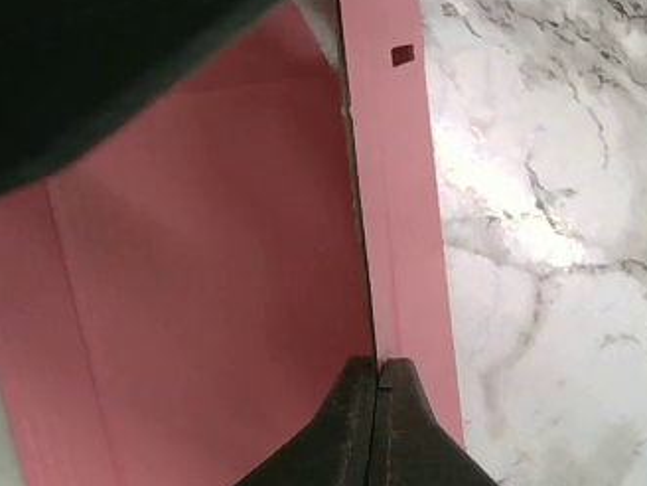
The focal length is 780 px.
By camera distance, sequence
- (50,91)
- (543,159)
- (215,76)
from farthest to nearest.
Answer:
(543,159)
(215,76)
(50,91)

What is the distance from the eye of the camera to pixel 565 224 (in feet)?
0.781

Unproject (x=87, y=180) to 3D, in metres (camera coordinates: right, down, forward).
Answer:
(-0.061, -0.016, 0.211)

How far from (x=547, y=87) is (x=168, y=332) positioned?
132 millimetres

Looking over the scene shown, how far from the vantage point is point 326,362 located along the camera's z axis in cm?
23.2

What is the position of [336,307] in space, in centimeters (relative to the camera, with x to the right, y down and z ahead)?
(0.4, 1.9, 22.9)

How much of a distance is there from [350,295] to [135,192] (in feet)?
0.217

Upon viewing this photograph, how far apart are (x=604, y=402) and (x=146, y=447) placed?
0.488 feet

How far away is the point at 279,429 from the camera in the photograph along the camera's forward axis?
234 mm

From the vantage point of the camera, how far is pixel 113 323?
22.0cm

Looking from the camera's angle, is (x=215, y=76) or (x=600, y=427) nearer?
(x=215, y=76)

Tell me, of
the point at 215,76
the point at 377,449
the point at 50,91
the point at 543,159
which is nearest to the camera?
the point at 50,91

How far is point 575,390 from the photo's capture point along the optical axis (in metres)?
0.251

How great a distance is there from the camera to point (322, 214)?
0.224m

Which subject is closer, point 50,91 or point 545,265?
point 50,91

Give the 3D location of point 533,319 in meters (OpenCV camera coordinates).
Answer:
(0.068, 0.024, 0.243)

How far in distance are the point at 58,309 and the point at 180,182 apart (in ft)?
0.155

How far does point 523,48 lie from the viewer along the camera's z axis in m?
0.225

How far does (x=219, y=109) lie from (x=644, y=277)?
145 millimetres

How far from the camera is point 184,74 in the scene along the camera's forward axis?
7.6 centimetres

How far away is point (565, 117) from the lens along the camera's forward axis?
231 mm

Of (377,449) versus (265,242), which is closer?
(377,449)
